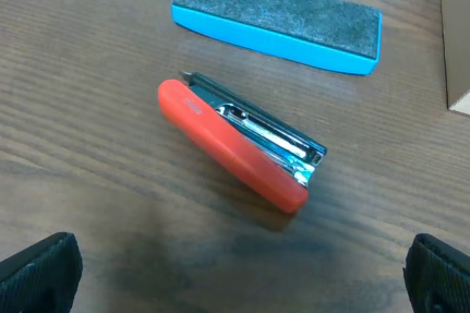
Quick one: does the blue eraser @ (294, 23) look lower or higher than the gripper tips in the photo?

higher

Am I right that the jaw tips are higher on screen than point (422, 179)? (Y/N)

N

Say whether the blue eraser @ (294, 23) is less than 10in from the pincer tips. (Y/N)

Y

